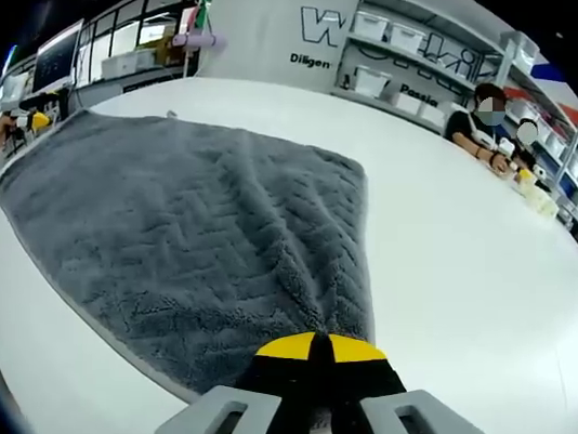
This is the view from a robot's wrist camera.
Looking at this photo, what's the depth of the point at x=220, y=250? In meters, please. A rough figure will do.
0.15
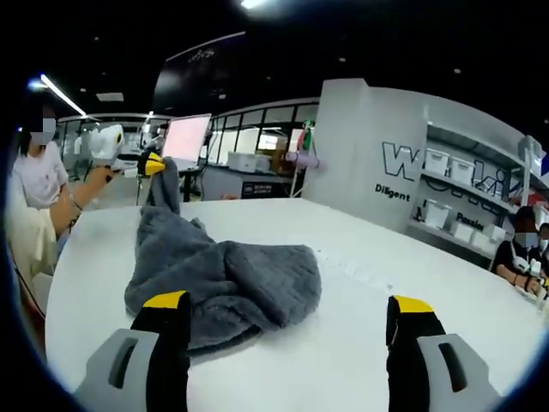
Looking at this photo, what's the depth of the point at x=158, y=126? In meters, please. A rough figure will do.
4.87
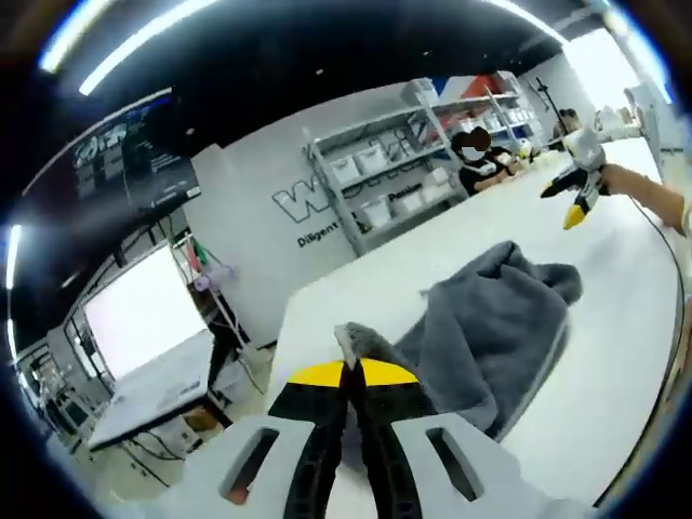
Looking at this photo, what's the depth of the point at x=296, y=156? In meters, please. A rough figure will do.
2.66
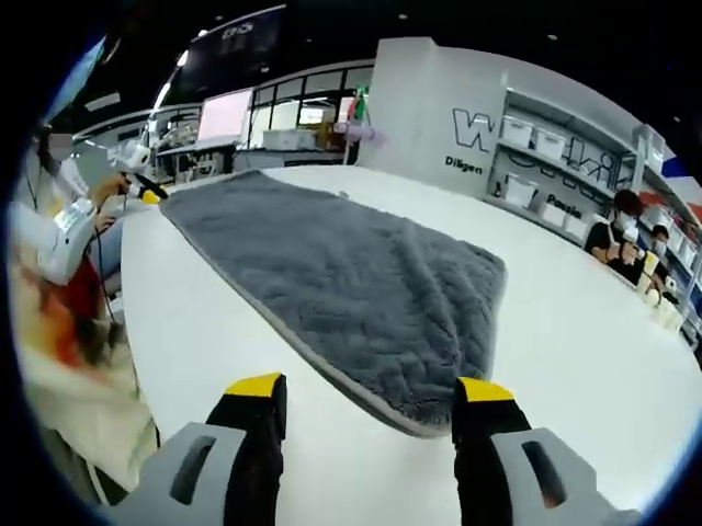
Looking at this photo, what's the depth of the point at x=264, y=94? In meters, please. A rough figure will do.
4.18
